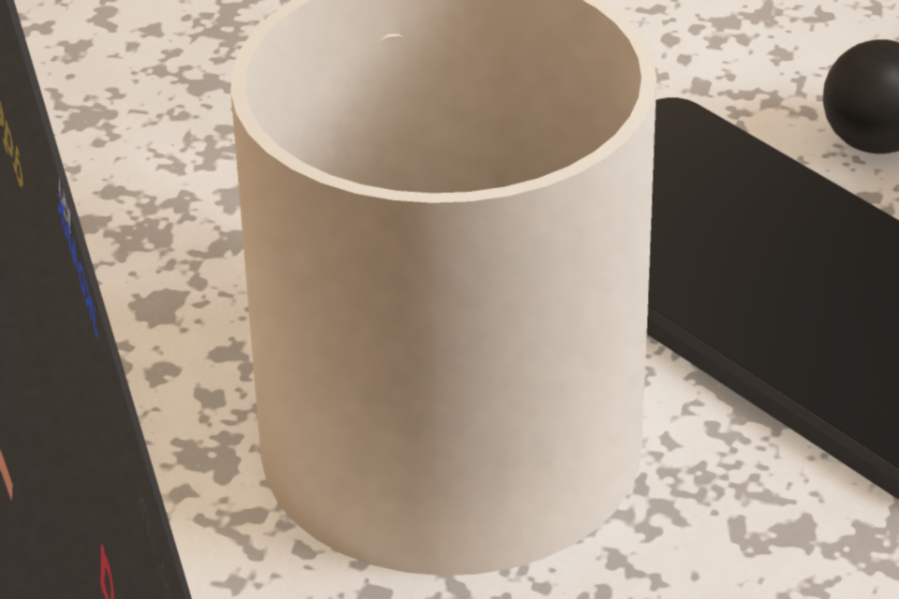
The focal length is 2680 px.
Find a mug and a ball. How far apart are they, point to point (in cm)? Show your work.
Mug: at (447, 308), depth ≈ 53.2 cm
Ball: at (865, 96), depth ≈ 67.6 cm
Gap across the image ≈ 11.8 cm
Depth gap = 67.6 - 53.2 = 14.4 cm
Distance = √(gap across the image² + depth gap²) = √(11.8² + 14.4²) = 18.6 cm
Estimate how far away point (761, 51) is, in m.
0.733
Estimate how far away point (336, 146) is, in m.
0.600
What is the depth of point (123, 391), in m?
0.466
